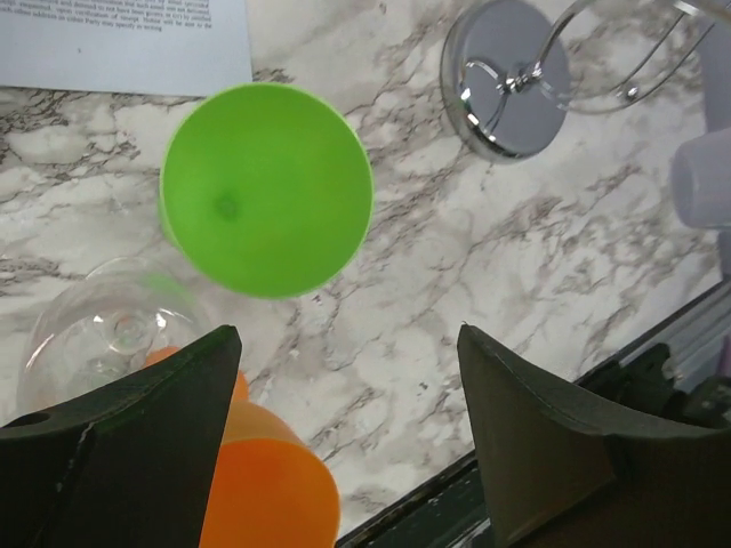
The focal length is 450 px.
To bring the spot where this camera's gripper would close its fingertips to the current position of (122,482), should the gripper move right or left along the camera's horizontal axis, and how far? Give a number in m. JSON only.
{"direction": "left", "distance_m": 0.037}

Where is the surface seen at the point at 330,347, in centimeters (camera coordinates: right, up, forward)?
(-3.2, -5.6, 37.2)

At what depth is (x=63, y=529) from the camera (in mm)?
66

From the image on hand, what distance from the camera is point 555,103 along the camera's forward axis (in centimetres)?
43.5

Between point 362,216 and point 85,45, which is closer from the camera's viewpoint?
point 362,216

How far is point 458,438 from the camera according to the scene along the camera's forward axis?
1.460 ft

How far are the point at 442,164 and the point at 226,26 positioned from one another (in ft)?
0.674

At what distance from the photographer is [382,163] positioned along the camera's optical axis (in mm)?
378

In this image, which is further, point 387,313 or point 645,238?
point 645,238

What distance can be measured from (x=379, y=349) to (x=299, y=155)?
0.738 ft

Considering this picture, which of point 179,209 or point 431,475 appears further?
point 431,475

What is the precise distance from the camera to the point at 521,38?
406 mm

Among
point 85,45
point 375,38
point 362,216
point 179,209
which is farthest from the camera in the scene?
point 375,38

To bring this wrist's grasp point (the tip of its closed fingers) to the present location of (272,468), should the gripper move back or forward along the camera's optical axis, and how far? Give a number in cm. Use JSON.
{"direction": "forward", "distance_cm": 3.4}

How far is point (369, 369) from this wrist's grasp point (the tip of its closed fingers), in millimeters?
249

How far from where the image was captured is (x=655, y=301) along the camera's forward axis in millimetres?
577

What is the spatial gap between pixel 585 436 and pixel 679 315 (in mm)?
674

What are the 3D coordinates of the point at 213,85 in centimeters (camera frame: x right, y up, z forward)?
(-10.8, 13.5, 30.8)

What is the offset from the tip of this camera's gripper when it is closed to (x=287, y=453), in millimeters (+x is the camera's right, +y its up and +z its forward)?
(-27, -54, 36)

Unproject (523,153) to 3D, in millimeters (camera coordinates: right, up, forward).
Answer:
(147, 120, 425)

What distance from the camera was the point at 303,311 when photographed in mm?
358

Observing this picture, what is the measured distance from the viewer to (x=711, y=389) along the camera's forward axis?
455 millimetres

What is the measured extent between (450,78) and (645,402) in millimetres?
421

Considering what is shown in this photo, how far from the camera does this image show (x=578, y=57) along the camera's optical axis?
18.63 inches

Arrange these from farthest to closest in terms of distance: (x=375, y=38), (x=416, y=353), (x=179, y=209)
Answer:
(x=416, y=353) → (x=375, y=38) → (x=179, y=209)

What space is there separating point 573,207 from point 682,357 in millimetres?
310

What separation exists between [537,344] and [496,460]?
1.334ft
